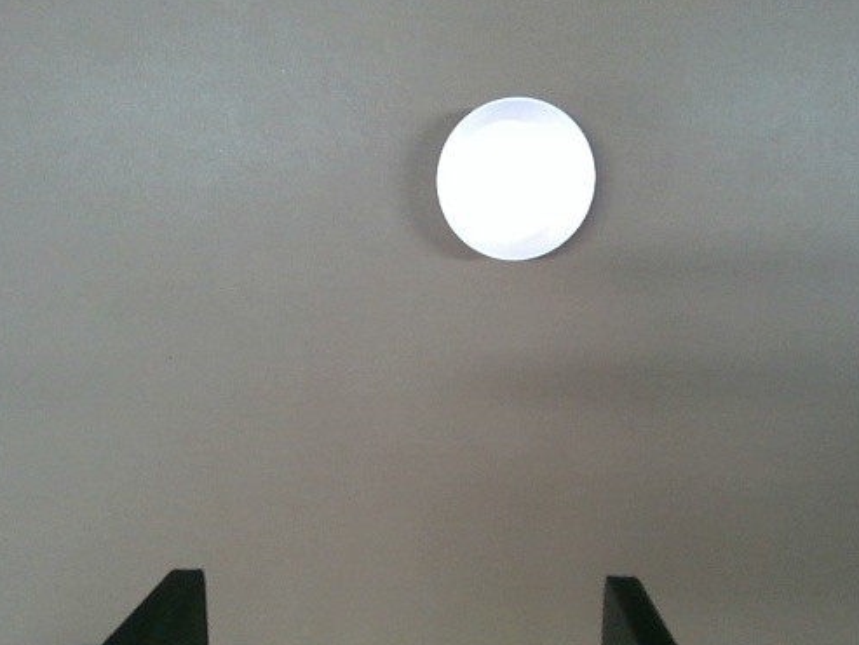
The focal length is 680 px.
**Question:** From this vantage point, how far off is the white bowl @ [514, 182]? No need to be exact. Tell me briefly.
**Answer:** Depth: 0.54 metres.

**Question:** What width must the gripper clear to close on the white bowl @ [514, 182]? No need to be exact. Tell me briefly.
**Answer:** Around 0.12 metres across.

